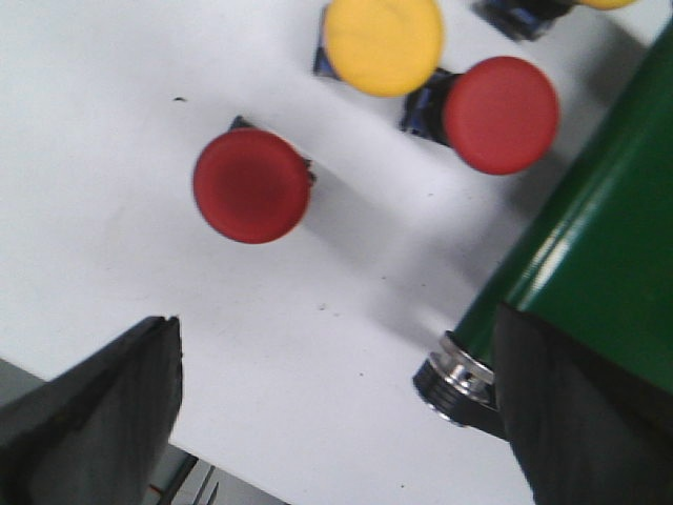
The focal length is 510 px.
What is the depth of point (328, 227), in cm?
25.0
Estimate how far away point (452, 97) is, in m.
0.17
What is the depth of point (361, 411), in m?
0.28
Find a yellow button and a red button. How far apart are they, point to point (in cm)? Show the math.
Yellow button: pixel (382, 42), depth ≈ 16.1 cm
Red button: pixel (250, 178), depth ≈ 16.7 cm
Offset across the image ≈ 5.9 cm
Depth offset = 16.7 - 16.1 = 0.6 cm
Total distance = √(offset across the image² + depth offset²) = √(5.9² + 0.6²) = 5.9 cm
